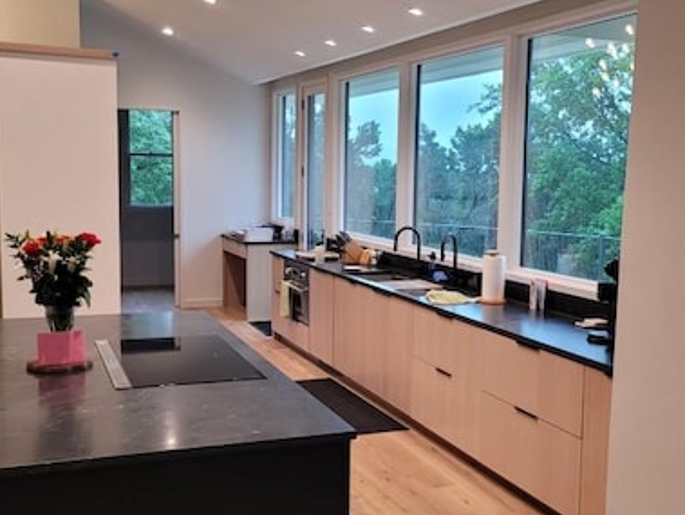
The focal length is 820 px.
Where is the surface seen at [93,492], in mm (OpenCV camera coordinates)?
(-640, 605, 2114)

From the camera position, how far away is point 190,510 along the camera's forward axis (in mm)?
2201

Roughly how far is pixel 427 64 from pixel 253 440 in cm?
437

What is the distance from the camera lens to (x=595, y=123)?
4.21 metres

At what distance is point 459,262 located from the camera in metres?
5.44

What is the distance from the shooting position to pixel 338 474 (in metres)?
2.31

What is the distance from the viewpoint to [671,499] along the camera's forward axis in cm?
233

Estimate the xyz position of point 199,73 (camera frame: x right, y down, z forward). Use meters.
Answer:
(-1.52, -1.97, 8.93)

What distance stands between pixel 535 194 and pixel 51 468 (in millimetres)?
3445

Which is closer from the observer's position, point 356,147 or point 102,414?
point 102,414

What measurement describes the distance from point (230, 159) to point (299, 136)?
1125mm

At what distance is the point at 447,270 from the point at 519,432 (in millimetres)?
1924

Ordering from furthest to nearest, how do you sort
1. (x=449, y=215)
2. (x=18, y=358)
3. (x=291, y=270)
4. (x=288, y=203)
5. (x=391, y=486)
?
1. (x=288, y=203)
2. (x=291, y=270)
3. (x=449, y=215)
4. (x=391, y=486)
5. (x=18, y=358)

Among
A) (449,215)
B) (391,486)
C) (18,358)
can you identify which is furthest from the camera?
(449,215)

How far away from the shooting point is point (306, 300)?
6.63 metres

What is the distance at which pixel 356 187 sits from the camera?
24.0ft

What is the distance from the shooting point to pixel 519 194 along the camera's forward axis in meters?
4.84

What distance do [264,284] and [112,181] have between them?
2.71 meters

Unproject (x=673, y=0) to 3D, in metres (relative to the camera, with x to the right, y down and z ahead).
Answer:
(0.95, -0.73, 2.33)

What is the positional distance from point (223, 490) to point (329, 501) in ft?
1.02

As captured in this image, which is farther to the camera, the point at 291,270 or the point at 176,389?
the point at 291,270

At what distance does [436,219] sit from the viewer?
5.89 m

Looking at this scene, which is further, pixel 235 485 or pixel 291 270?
pixel 291 270
